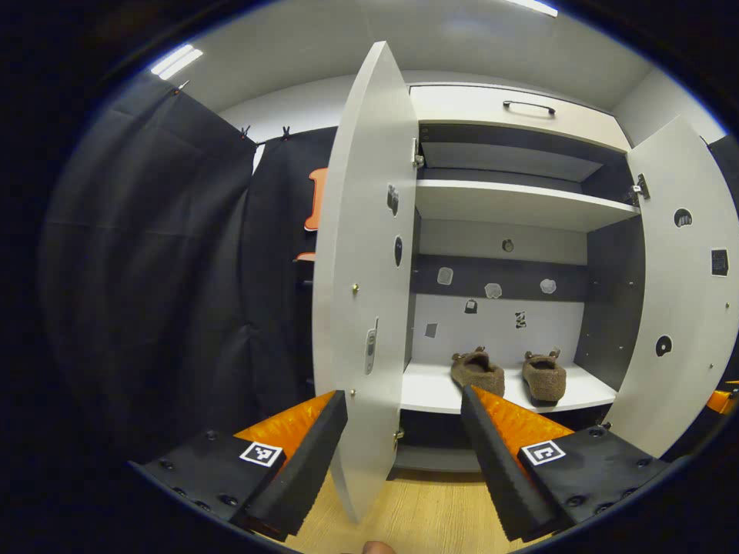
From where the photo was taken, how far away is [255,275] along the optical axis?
921mm

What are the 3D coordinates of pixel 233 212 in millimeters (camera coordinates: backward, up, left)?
(-904, 306, 585)

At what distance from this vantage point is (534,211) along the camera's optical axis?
0.440m

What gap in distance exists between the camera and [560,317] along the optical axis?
52.8 cm

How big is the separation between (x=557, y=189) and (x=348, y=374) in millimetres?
766

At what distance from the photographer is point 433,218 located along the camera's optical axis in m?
0.635

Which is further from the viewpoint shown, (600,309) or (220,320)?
(220,320)

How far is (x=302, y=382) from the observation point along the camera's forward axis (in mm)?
901

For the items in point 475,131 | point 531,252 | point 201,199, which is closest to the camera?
point 475,131

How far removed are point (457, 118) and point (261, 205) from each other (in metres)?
0.850

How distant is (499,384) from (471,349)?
0.888 feet

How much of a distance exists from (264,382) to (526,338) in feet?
3.281

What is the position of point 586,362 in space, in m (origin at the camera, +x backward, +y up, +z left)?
(-0.448, -0.273, -0.594)

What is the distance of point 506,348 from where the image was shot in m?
0.579

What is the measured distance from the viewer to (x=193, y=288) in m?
0.738

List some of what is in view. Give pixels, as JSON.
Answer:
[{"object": "handle", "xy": [530, 105]}]

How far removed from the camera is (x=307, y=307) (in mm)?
895

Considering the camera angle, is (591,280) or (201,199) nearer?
(591,280)
